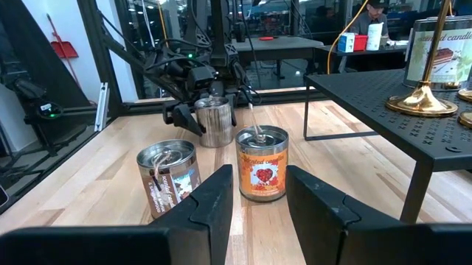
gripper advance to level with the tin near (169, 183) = 154 millimetres
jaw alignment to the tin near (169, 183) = 92 millimetres to the left, 103 millimetres down
